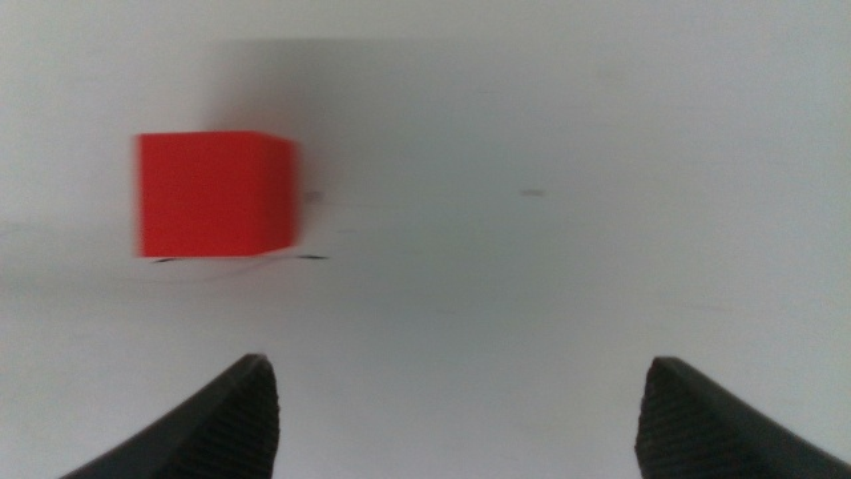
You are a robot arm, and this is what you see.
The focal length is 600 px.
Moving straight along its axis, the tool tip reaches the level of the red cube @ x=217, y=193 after 0.125 metres.
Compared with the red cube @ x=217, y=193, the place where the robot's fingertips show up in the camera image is lower.
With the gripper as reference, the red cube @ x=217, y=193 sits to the left.
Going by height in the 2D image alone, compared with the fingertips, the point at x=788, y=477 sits lower.
